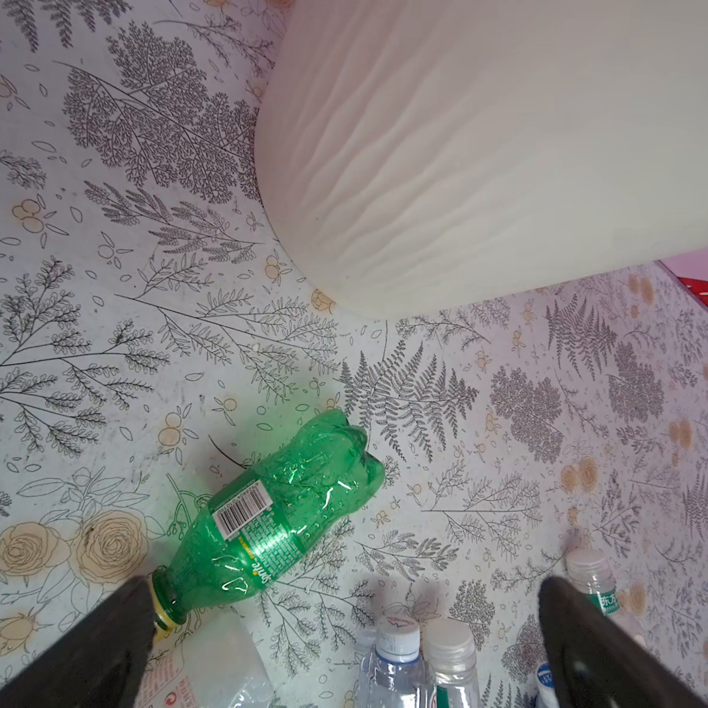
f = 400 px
Input: Which way is the green bottle at 261,522 from the gripper, left or right?
Output: Pretty sure it's left.
Input: Move the jaws to point at the white-capped bottle at 446,642: how far each way (inches)?
Output: Move the gripper 3 in right and 9 in down.
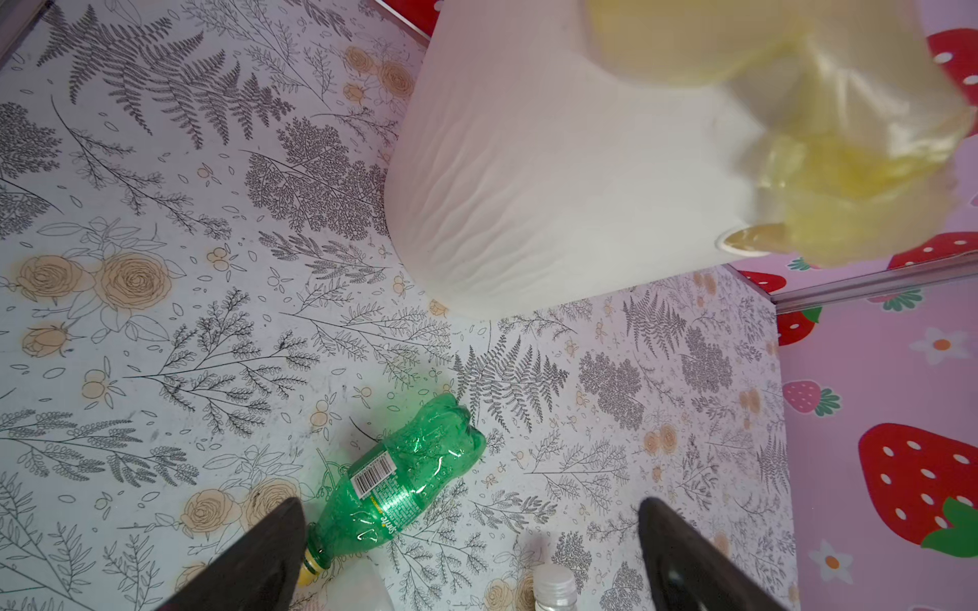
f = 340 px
Input: Which way is the green bottle at 388,487 from the gripper, left or right?
Output: Pretty sure it's left.
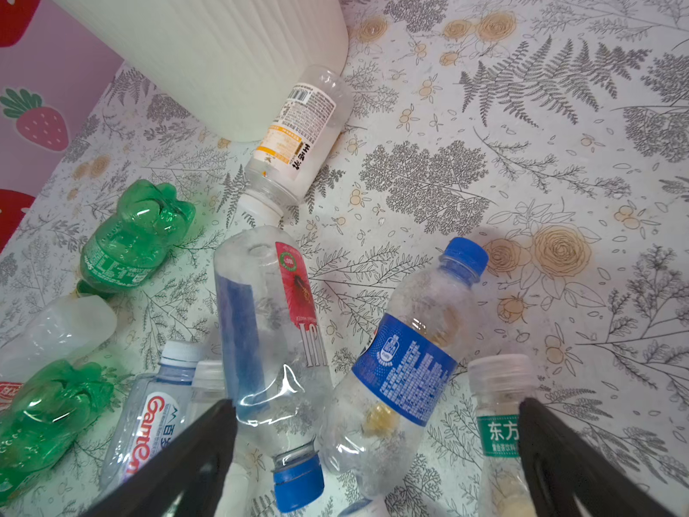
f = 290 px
Input: Which way is the red-lettered label at 291,263 from the gripper, left or right?
Output: Pretty sure it's left.
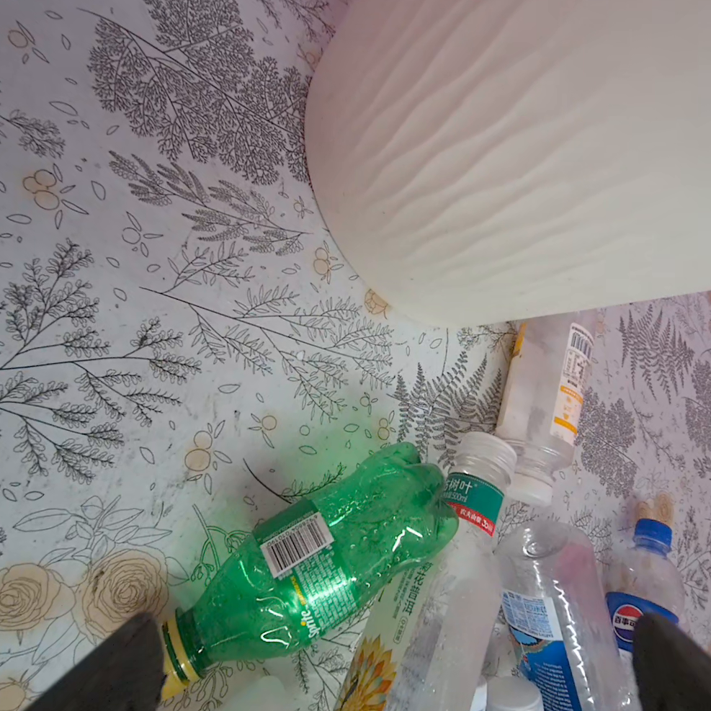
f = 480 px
Input: Which way is the white-labelled bottle at 548,369 from the gripper, left or right?
Output: Pretty sure it's right.
